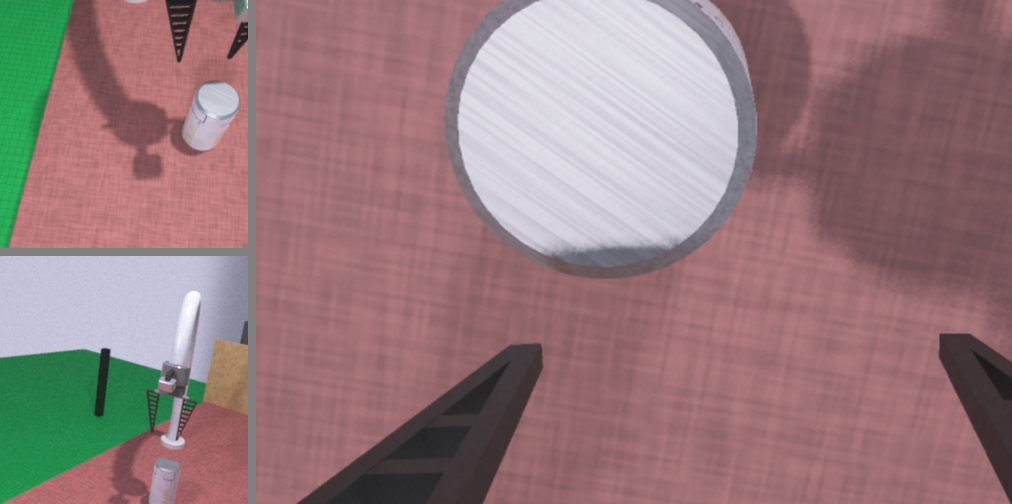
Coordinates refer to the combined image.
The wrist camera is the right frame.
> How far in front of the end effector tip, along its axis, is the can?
0.06 meters
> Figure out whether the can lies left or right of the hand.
left
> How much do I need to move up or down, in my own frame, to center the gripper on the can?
up 0.03 meters
